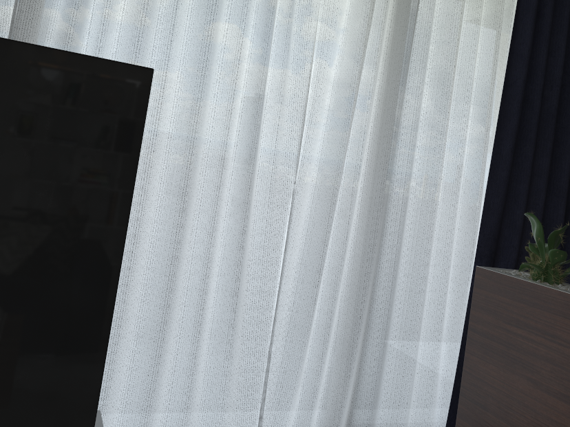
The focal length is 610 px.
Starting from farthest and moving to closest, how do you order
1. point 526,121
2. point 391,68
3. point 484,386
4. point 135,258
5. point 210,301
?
point 526,121
point 391,68
point 210,301
point 135,258
point 484,386

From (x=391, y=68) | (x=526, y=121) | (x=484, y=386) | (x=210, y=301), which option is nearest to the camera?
(x=484, y=386)

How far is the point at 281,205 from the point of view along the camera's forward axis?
96.6 inches

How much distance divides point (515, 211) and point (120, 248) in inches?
90.4

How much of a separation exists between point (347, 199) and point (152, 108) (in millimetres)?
883

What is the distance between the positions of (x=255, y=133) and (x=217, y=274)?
0.57 metres

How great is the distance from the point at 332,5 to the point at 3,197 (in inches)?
73.2

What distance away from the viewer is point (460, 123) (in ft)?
8.94

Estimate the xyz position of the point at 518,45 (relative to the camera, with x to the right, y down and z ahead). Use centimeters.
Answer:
(109, -78, 273)

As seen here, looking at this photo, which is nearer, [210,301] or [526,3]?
[210,301]

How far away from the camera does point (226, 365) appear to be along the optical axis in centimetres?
241

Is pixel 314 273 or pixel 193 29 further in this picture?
pixel 314 273

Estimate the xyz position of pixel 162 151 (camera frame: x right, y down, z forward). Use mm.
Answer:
(-458, -234, 2293)

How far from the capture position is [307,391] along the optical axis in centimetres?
259

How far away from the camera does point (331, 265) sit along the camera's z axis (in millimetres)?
2582

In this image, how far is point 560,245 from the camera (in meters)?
2.88

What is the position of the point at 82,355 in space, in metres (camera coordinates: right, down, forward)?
(-0.30, 0.21, 0.94)

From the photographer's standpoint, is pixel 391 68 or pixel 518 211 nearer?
pixel 391 68

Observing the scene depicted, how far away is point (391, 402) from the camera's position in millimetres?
2753

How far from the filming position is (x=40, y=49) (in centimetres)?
87

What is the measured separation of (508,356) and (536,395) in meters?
0.14

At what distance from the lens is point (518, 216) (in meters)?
2.81

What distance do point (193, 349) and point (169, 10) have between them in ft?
4.17
